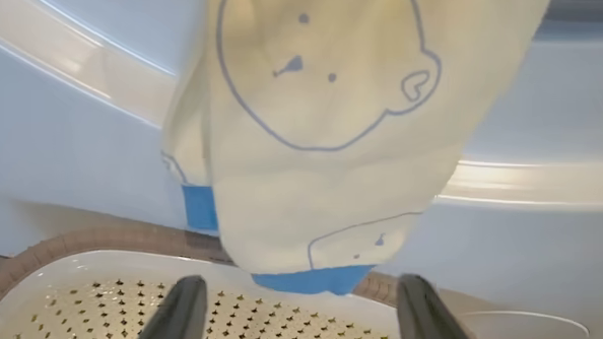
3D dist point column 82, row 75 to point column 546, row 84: 16.4cm.
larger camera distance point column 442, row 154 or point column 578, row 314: Point column 578, row 314.
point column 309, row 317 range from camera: 31.3cm.
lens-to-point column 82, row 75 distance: 18.0cm.
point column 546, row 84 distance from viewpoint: 17.5cm.
